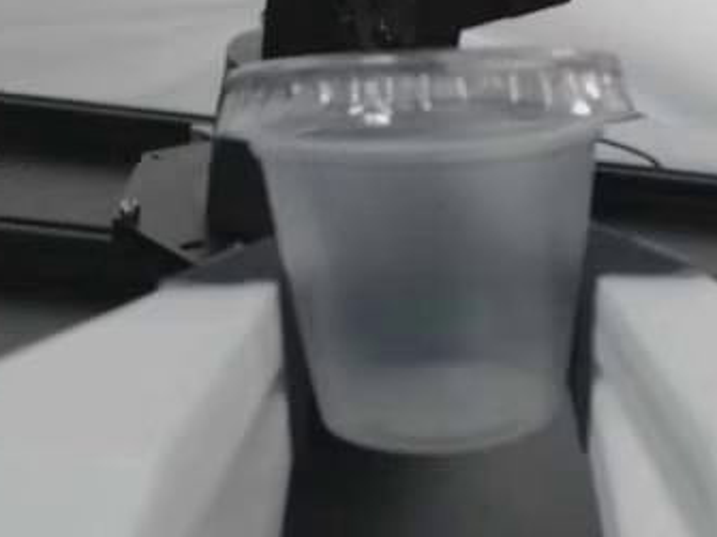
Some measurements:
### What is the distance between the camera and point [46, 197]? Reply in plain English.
The z-distance from the camera to point [46, 197] is 67.8 cm.

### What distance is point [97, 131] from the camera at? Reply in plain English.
The distance from the camera to point [97, 131] is 75.4 cm.

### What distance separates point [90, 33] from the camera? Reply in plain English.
The camera sees point [90, 33] at a depth of 90.2 cm.

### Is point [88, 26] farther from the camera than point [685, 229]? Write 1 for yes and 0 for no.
1

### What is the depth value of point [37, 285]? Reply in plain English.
In this image, the depth of point [37, 285] is roughly 58.5 cm.

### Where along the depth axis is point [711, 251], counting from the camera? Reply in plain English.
The depth of point [711, 251] is 70.3 cm.

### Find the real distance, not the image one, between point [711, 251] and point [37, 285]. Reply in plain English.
The distance separating point [711, 251] and point [37, 285] is roughly 34.0 cm.

